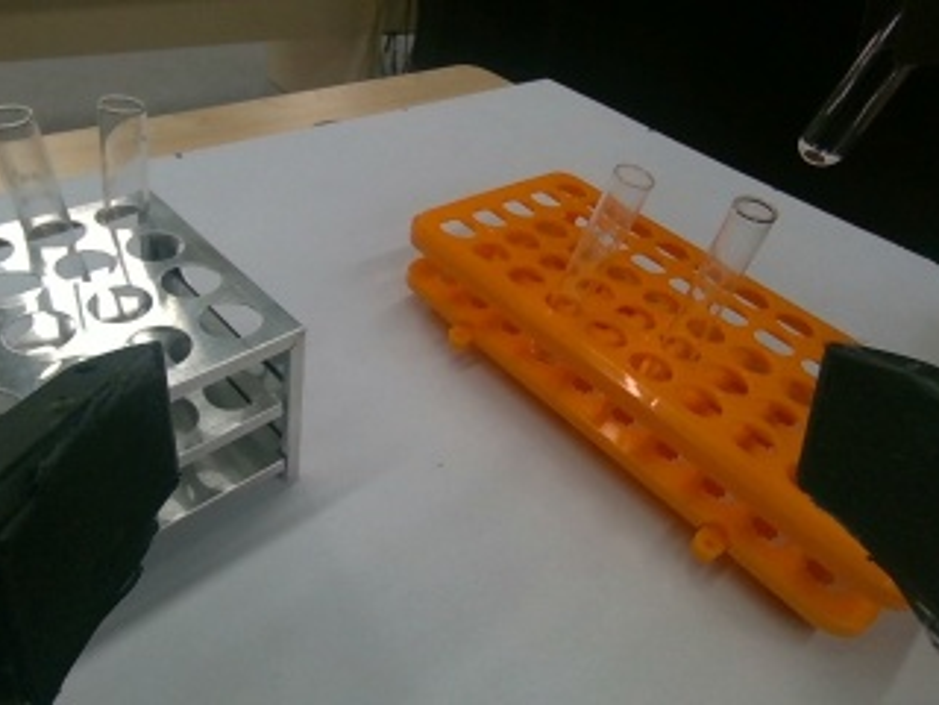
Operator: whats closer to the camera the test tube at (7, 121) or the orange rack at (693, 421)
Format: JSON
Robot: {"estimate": "test tube"}
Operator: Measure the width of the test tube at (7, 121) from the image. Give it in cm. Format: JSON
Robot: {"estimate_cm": 1.5}
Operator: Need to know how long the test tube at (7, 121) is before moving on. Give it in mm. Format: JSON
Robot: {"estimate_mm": 39}
